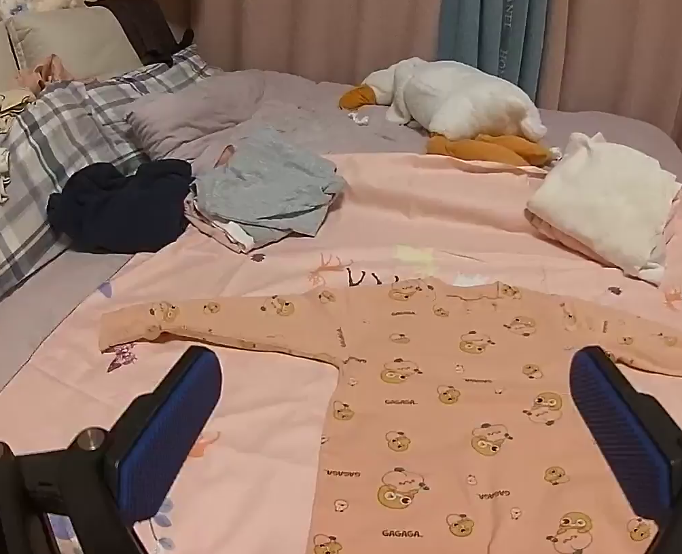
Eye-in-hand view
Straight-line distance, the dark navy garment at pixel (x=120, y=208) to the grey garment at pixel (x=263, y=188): 0.274 m.
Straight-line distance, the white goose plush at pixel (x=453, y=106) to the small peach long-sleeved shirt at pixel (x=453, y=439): 0.770 m.
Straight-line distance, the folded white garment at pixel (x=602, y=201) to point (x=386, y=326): 0.456 m.
